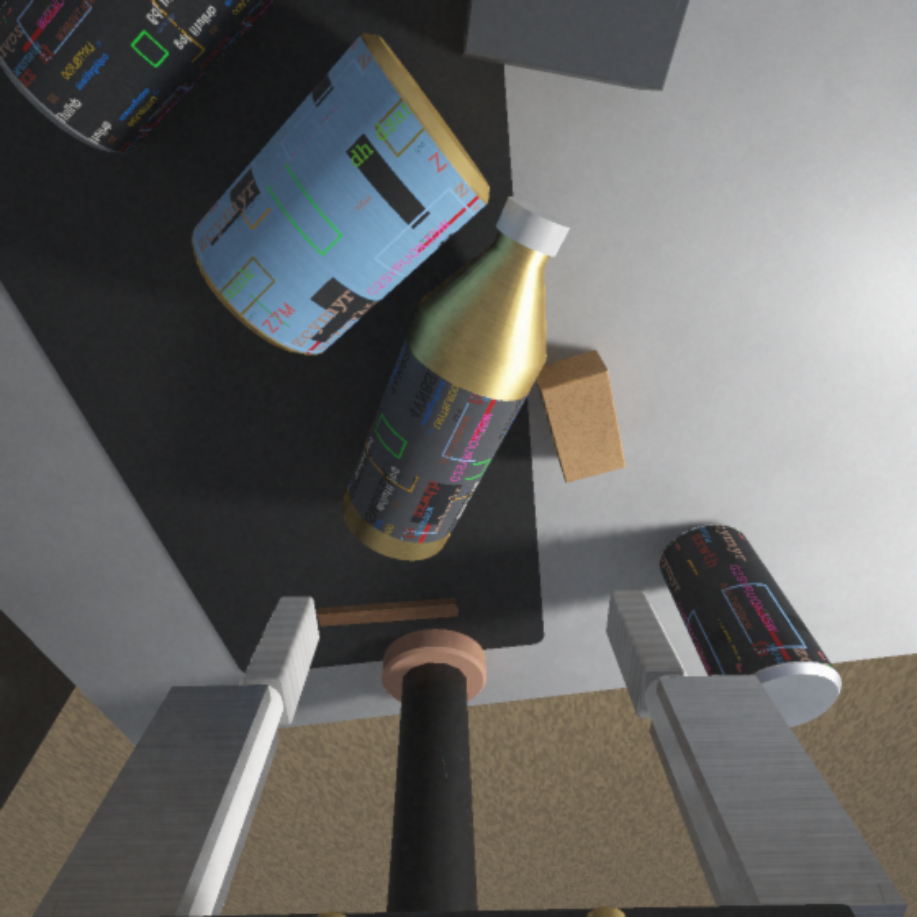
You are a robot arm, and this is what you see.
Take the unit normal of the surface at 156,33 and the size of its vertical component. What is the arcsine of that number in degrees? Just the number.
56
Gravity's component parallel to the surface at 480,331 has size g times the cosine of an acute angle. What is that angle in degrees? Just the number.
57
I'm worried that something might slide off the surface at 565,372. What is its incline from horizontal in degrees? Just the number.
89
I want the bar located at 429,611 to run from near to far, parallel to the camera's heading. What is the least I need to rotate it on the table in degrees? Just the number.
88
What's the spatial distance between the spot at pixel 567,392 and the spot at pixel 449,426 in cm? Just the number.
8
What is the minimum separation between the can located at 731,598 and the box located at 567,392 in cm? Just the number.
10
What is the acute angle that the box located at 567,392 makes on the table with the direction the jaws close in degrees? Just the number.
73
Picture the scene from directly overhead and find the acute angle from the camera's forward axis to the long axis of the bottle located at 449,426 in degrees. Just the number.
25
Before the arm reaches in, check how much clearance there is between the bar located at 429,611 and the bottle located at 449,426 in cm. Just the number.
10
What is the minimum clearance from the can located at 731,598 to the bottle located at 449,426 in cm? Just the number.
17
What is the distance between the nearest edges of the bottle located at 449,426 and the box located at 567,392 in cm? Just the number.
1
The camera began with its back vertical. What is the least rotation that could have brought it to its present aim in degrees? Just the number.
55
